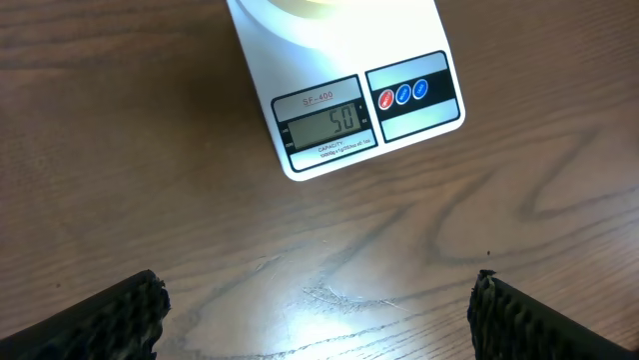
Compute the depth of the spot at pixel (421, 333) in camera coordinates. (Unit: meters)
It's 0.263 m away.
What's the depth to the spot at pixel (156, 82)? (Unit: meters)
Estimated at 0.238 m.
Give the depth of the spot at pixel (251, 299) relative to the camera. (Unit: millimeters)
It's about 243 mm away.
